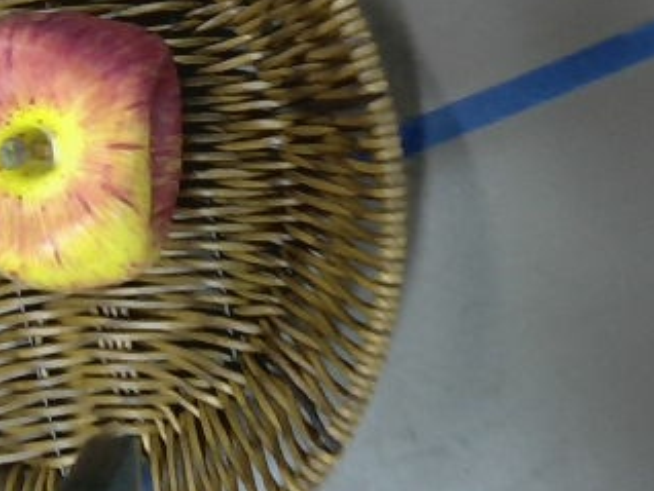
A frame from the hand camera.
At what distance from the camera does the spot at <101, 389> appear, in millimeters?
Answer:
Maybe 309 millimeters.
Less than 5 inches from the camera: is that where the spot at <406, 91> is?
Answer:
no
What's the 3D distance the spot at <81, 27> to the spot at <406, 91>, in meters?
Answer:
Around 0.100 meters.
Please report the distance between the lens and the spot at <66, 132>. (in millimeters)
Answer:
231 millimeters, roughly.
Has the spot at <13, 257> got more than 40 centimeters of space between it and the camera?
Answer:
no
